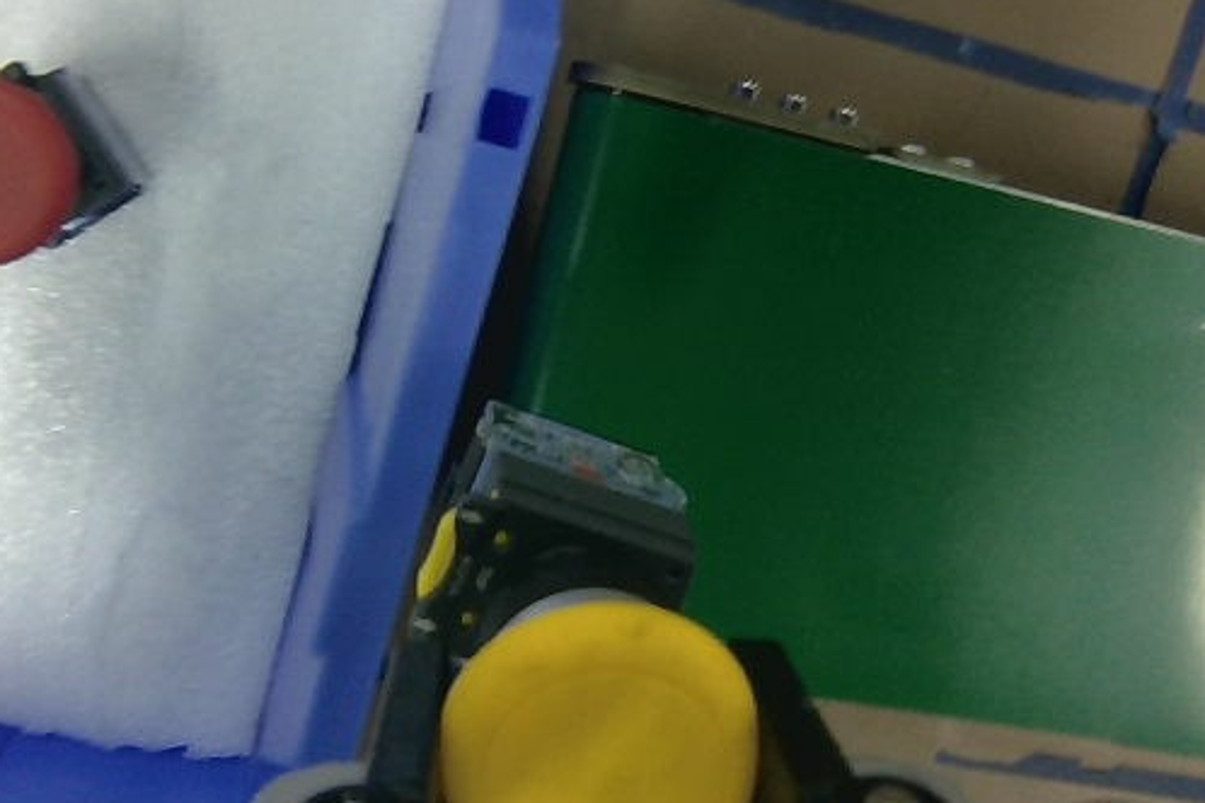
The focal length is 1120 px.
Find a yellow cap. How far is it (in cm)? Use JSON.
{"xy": [601, 736], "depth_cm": 12.8}
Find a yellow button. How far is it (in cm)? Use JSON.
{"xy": [434, 567], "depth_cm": 16.8}
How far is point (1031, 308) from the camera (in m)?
0.309
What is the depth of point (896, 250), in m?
0.300
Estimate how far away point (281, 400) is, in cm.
32.1
